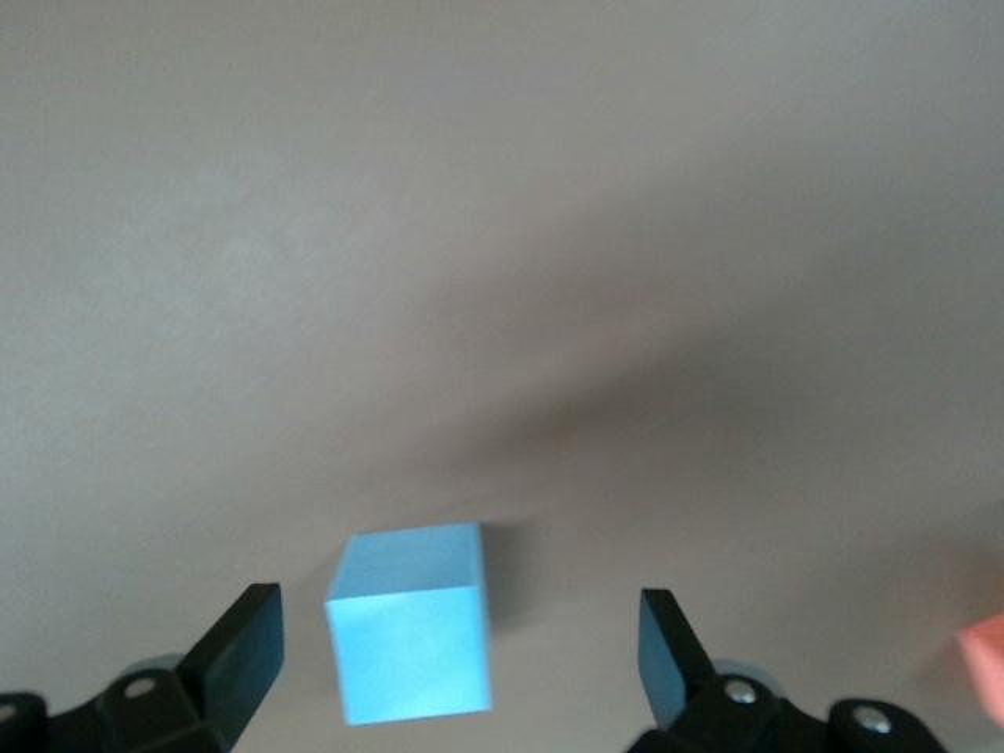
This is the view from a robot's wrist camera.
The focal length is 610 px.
Find the true width of the blue block.
[A] 0.158 meters [B] 0.098 meters [C] 0.038 meters [D] 0.061 meters
=> D
So how far away from us is the blue block in this picture?
[A] 0.110 meters [B] 0.519 meters [C] 1.126 meters [D] 0.239 meters
=> D
